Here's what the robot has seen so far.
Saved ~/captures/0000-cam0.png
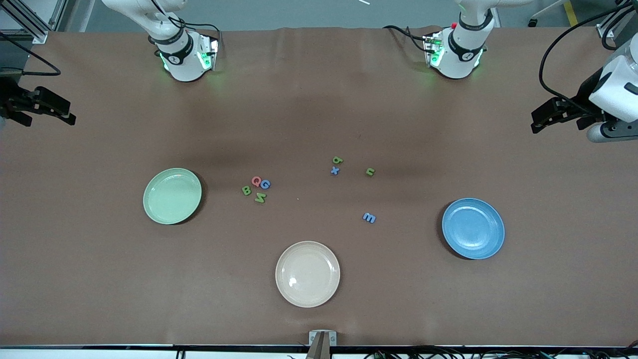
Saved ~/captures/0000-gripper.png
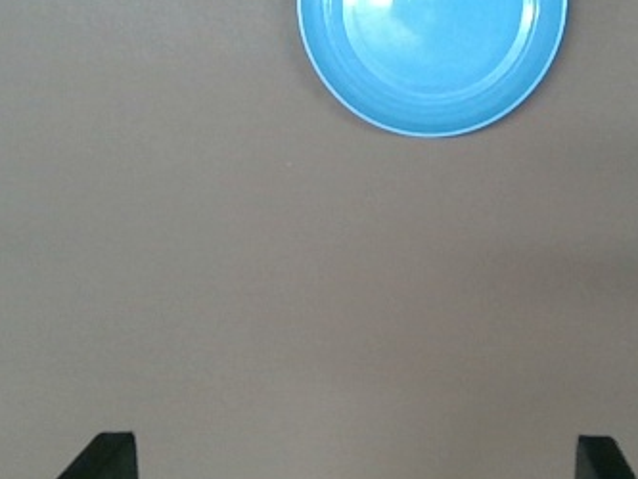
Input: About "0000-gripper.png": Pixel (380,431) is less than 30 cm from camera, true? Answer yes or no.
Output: no
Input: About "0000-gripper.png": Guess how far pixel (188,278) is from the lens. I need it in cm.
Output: about 64.4 cm
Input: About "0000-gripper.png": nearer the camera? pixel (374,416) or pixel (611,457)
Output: pixel (611,457)
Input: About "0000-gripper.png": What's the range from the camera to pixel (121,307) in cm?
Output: about 65.9 cm
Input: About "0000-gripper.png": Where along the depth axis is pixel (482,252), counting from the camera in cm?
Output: about 59.9 cm
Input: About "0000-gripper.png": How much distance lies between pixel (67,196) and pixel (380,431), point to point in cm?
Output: about 33.1 cm
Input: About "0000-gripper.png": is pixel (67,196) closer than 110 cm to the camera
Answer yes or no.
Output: yes
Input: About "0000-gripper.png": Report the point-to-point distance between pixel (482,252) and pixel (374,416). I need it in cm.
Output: about 17.3 cm
